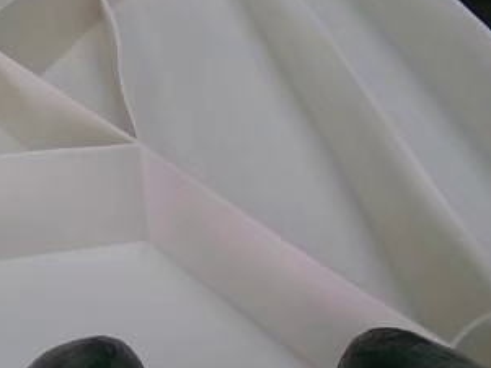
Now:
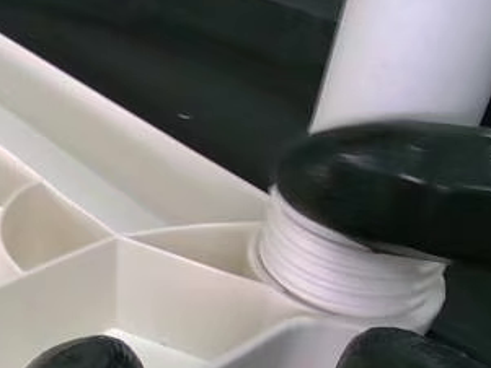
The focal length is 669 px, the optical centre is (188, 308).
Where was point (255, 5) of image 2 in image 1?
out of view
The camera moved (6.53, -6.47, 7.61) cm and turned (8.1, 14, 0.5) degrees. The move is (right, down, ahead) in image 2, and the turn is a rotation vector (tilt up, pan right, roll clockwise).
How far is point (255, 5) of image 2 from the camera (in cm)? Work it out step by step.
In image 1: out of view, so can't triangulate
Estimated depth ≈ 46.1 cm
